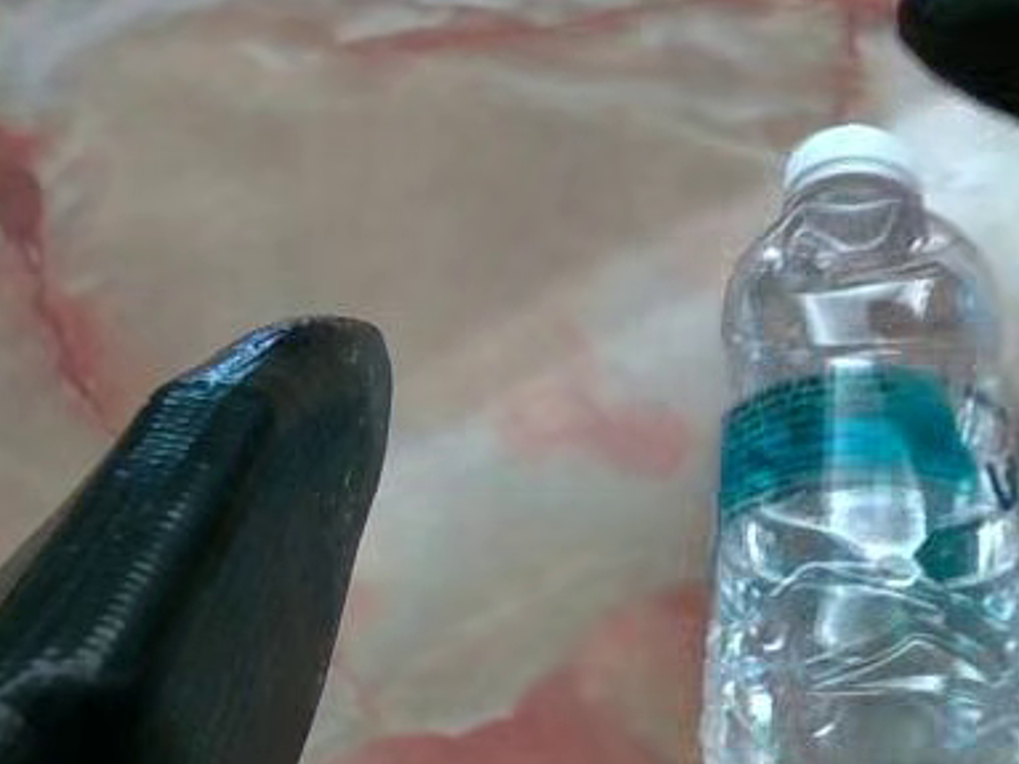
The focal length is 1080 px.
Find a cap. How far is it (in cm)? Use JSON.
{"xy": [852, 147], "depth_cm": 20.3}
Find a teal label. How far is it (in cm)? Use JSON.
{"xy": [858, 424], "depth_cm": 16.2}
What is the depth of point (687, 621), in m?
0.196
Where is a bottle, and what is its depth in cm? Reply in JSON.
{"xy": [881, 720], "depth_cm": 14.3}
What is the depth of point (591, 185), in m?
0.275
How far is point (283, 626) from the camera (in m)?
0.075
